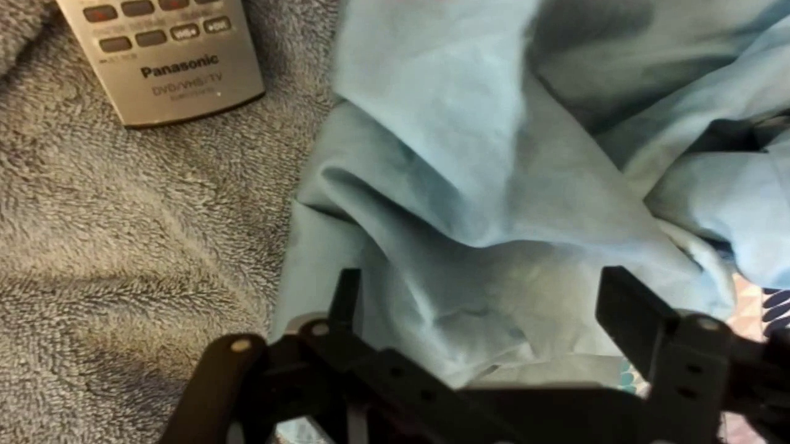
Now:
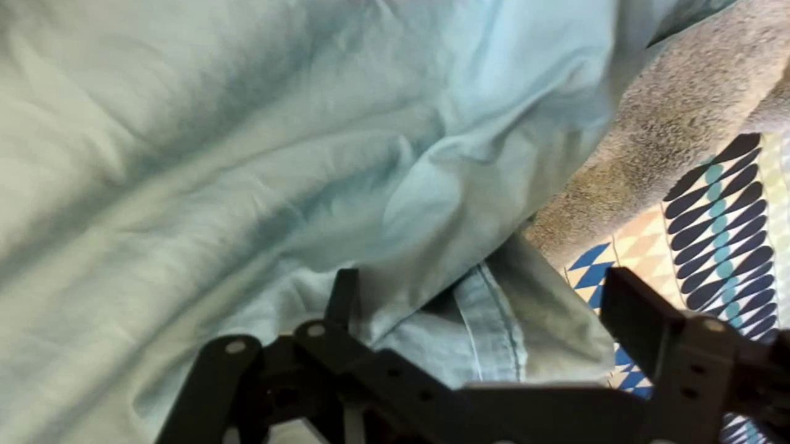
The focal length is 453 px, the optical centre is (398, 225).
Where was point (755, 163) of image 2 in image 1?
out of view
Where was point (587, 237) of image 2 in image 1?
hidden
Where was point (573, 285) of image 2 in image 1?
hidden
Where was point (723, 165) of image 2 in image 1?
out of view
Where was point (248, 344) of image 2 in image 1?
on the gripper
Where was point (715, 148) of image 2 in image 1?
out of view
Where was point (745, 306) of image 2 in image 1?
out of view
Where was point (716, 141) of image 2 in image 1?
out of view
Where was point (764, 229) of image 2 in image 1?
out of view
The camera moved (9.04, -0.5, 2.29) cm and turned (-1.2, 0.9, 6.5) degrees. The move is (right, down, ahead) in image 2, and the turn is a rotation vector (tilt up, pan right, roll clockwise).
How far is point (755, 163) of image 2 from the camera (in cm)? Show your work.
In image 1: out of view, so can't triangulate
Depth ≈ 38.4 cm
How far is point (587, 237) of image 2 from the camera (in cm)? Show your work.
In image 1: hidden, so can't triangulate
Depth ≈ 30.4 cm
